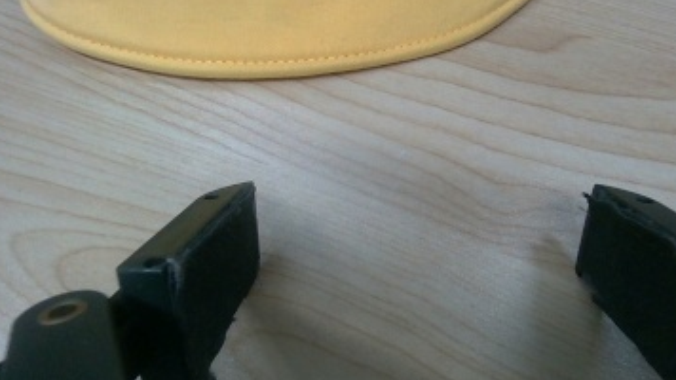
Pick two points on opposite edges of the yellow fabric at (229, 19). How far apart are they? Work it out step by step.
Actual size: about 15.5 cm
Endpoints: (33, 19), (502, 19)
Size in pixels = 502 - 33 = 469 px
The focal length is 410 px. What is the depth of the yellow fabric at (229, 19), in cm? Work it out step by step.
Depth = focal length * actual size / size in pixels = 410 * 15.5 / 469 = 13.6 cm
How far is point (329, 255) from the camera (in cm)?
10.4
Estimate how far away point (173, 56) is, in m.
0.128
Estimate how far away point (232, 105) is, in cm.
12.6
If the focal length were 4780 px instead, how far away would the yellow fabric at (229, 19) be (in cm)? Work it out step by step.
Depth = focal length * actual size / size in pixels = 4780 * 15.5 / 469 = 158.0 cm
